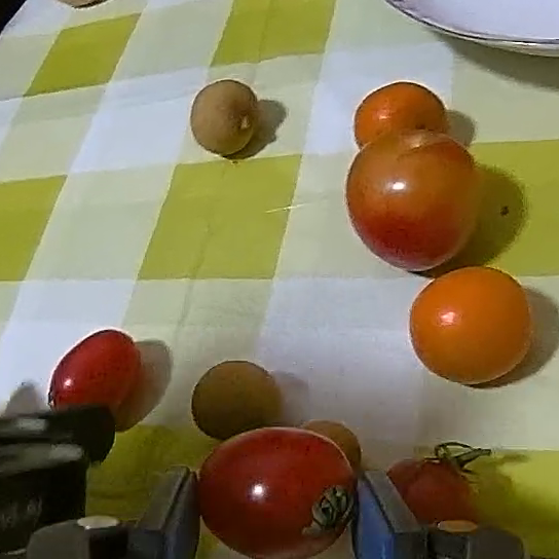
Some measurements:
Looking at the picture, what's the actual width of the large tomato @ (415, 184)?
roughly 1.6 in
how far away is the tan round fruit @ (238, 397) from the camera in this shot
roughly 8.7 in
